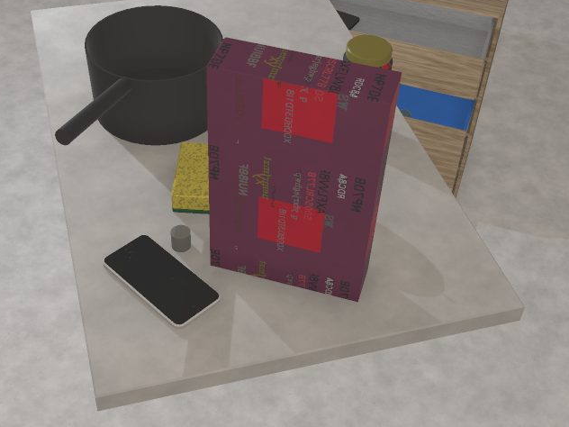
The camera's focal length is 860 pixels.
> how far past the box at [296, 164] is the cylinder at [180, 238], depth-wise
0.5 ft
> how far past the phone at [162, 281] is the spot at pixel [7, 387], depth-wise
3.0 ft
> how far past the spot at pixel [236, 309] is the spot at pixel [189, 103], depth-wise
0.6 ft
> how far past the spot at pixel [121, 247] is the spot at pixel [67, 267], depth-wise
3.8 ft
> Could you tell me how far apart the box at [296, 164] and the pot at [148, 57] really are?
1.7 ft
